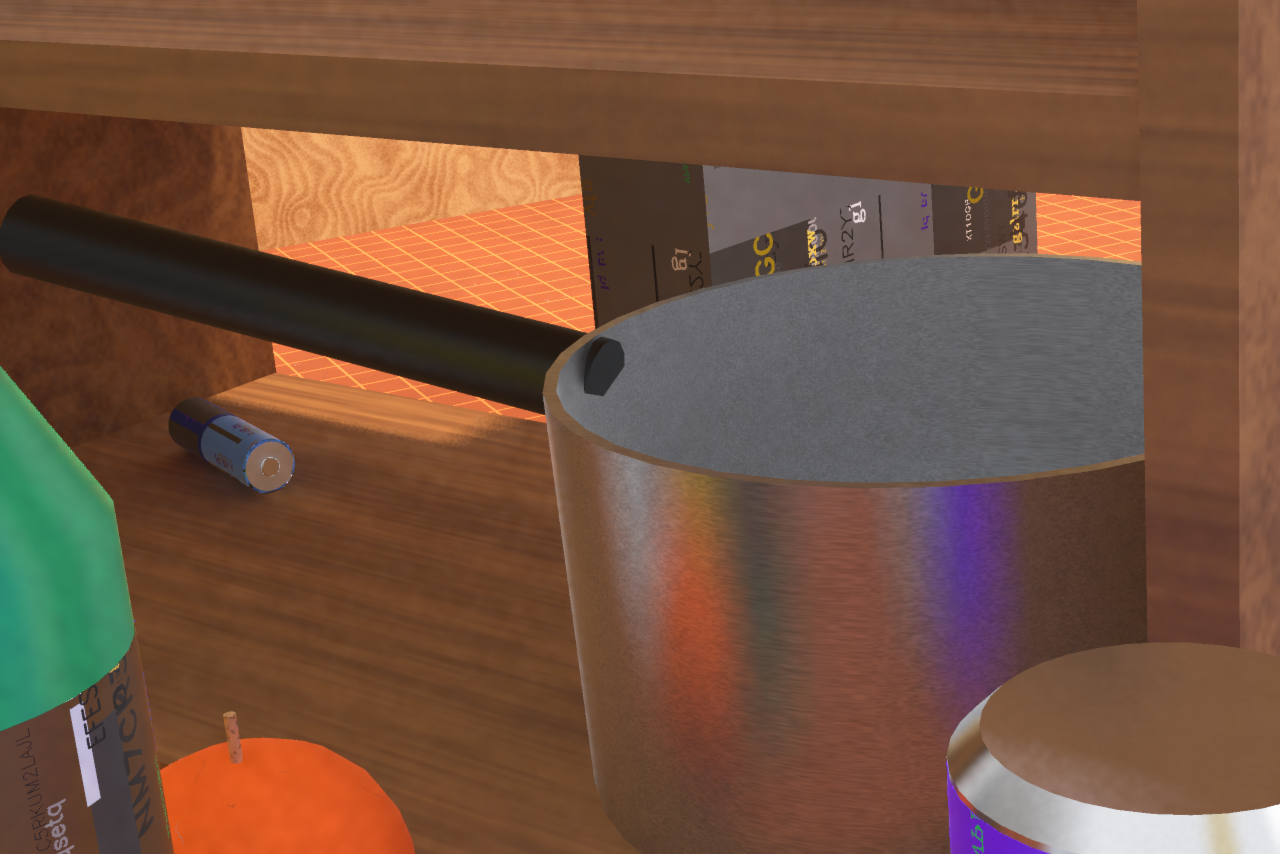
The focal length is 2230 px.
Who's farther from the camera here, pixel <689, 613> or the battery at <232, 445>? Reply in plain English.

As for pixel <689, 613> and the battery at <232, 445>, the farther away is the battery at <232, 445>.

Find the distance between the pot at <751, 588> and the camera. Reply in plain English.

The camera is separated from the pot at <751, 588> by 42.9 cm.

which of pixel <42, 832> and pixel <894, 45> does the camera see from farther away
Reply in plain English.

Of pixel <42, 832> and pixel <894, 45>, the more distant from the viewpoint is pixel <894, 45>.

